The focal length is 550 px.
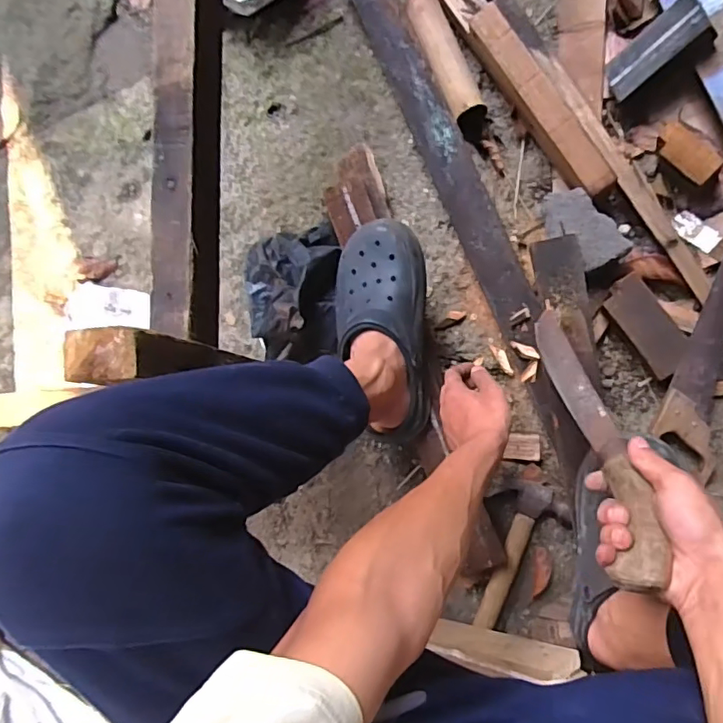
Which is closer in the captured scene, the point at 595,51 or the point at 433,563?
the point at 433,563

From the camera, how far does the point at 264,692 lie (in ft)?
0.85

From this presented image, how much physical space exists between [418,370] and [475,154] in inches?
13.91

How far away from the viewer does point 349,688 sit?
0.888ft

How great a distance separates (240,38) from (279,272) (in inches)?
16.68

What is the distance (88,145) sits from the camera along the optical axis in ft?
3.26

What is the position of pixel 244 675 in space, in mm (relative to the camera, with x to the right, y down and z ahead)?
(-60, 164, 273)

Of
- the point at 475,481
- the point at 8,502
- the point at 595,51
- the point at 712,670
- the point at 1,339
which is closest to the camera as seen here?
the point at 8,502

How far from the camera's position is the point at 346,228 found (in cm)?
79.5

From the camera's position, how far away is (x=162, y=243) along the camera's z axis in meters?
0.56

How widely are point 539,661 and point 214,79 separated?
0.71 metres

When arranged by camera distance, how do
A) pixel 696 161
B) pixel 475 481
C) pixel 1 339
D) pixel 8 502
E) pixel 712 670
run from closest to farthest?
pixel 8 502 < pixel 712 670 < pixel 475 481 < pixel 696 161 < pixel 1 339

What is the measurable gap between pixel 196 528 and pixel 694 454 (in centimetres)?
64.4

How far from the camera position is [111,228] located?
0.97m

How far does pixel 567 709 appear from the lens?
37.7 cm

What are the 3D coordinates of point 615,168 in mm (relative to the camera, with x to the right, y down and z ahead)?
(331, -244, 720)

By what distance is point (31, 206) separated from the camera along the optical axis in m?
1.03

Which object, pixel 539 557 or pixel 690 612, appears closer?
pixel 690 612

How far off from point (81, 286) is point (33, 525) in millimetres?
793

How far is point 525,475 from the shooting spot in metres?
0.76

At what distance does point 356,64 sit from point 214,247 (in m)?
0.44

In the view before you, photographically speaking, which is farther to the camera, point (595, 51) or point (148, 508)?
point (595, 51)

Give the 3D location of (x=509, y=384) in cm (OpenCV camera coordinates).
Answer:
(21.6, 3.7, 77.8)
